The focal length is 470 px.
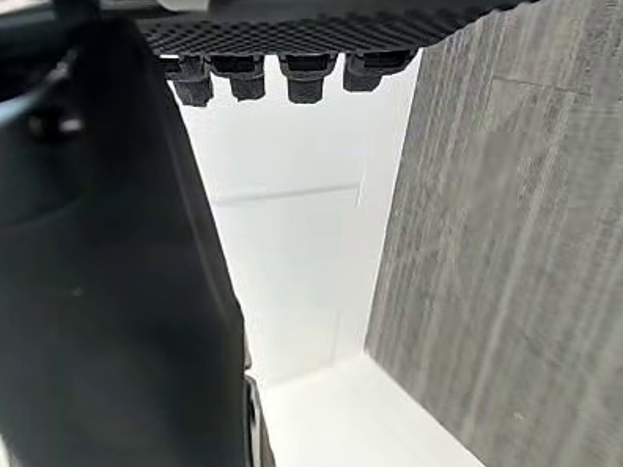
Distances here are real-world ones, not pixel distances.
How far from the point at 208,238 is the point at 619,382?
76.8 cm

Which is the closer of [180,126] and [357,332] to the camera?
[180,126]

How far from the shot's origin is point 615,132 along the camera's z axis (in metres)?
0.626

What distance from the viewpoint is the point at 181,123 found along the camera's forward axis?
0.222 ft

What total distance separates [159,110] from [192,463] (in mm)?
49

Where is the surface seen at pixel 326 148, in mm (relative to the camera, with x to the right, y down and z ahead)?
(25, -149, 830)

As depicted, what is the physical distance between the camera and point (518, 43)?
0.704 m

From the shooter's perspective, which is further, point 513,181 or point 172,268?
point 513,181

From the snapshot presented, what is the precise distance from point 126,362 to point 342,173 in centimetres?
82.8

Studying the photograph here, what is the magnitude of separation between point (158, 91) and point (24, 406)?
43mm

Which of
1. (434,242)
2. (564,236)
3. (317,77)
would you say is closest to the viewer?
(317,77)

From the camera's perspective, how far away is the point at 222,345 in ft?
0.232

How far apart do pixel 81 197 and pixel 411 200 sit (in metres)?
0.909

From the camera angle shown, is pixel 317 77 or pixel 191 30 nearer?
pixel 191 30

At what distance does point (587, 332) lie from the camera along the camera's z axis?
707 mm

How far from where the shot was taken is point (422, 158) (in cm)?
89.0

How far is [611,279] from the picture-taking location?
667mm

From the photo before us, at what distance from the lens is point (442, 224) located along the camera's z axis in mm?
883

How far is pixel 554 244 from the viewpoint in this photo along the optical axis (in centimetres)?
72.2

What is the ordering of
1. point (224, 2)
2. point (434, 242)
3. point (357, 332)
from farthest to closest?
point (357, 332) > point (434, 242) > point (224, 2)

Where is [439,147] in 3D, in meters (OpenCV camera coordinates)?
(0.226, -0.154, 0.854)

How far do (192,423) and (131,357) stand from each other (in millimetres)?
14

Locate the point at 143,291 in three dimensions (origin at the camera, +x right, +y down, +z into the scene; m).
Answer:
(-0.021, 0.007, 0.060)
